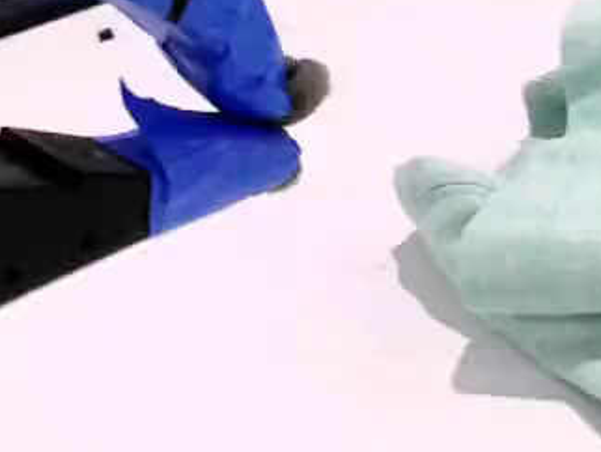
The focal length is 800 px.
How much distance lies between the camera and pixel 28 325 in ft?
0.78

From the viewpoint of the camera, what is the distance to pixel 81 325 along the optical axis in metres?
0.23

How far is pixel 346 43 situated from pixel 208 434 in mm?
233

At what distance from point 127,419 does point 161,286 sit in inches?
2.40

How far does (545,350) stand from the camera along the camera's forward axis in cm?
14.3

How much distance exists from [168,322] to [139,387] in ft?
0.09

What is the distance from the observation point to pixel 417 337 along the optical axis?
0.551 ft

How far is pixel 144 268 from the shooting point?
9.79 inches

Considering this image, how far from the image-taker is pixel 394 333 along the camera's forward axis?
172 millimetres

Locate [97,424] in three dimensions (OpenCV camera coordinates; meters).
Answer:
(-0.042, 0.045, 0.179)

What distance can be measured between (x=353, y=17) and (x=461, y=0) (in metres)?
0.06

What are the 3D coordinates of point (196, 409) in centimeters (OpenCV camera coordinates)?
(-2.1, 4.1, 17.2)

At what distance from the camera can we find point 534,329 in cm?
14.7

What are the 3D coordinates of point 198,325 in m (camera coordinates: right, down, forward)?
(-0.025, 0.027, 0.204)

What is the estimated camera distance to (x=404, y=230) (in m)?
0.21

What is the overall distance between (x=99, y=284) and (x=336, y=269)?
8.1 centimetres

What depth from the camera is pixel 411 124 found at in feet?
0.85
